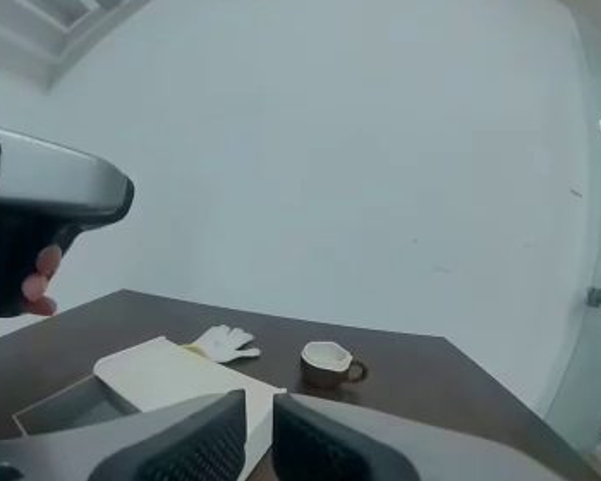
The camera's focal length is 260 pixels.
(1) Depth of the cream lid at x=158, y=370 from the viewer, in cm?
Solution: approximately 32.3 cm
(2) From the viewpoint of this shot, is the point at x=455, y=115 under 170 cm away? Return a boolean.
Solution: true
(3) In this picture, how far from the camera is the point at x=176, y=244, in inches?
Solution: approximately 34.1 in
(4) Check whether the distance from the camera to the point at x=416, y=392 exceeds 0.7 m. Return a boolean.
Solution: false
